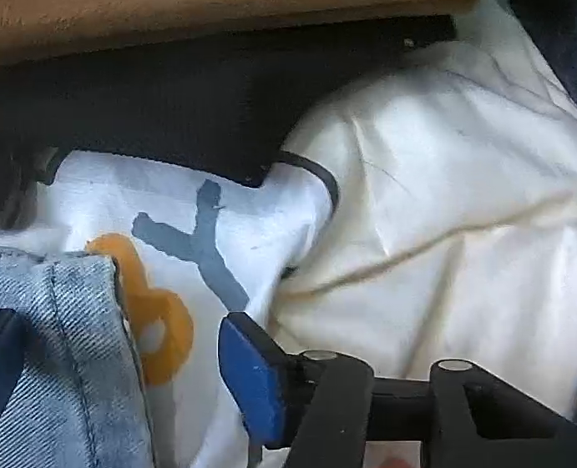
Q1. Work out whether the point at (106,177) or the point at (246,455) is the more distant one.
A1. point at (106,177)

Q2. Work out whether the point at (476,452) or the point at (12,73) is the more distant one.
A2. point at (12,73)

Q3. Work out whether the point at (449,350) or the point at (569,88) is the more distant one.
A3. point at (569,88)

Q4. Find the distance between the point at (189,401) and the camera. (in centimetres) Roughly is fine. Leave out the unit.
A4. 18

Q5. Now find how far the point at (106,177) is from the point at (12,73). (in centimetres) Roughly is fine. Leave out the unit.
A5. 5

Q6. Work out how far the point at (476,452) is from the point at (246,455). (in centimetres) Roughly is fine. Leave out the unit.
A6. 10

